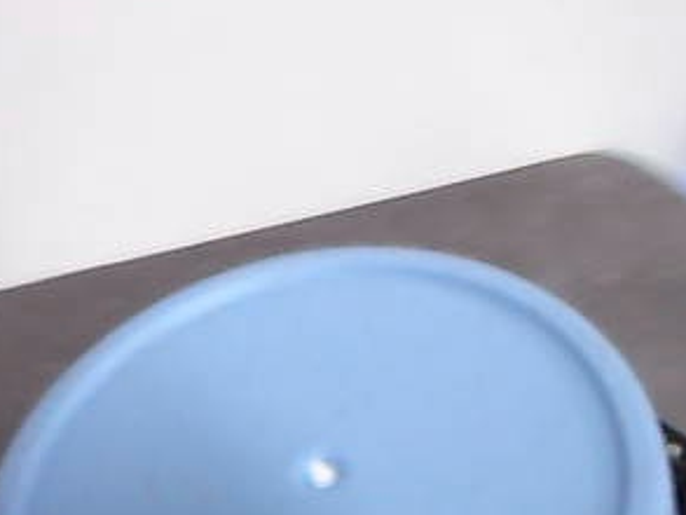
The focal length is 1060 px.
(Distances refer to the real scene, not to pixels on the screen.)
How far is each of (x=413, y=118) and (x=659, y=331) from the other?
0.27 m

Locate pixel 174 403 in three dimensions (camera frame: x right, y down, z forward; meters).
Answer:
(-0.015, 0.013, 0.095)

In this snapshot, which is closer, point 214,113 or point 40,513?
point 40,513

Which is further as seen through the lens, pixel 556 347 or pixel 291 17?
pixel 291 17

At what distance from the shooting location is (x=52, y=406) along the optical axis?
0.10 meters

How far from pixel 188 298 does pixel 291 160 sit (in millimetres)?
767

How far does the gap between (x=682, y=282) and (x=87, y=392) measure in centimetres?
89.6

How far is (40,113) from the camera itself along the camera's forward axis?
2.352 feet

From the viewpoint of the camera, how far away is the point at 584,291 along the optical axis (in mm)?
899

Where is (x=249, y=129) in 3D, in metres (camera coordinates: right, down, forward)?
(-0.072, -0.099, 0.822)

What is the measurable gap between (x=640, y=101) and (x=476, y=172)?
21.2 cm

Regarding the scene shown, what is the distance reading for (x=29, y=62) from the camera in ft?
2.27

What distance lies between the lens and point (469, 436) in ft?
0.29

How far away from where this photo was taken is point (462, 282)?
0.10 m

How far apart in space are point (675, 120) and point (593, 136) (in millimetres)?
121

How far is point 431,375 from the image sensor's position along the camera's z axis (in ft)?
0.31

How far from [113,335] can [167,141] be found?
70.0 centimetres

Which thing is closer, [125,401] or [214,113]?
[125,401]

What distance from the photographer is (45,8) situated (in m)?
0.68

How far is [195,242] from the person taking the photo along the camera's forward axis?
855 mm

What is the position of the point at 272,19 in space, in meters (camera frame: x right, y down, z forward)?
(-0.051, -0.174, 0.777)
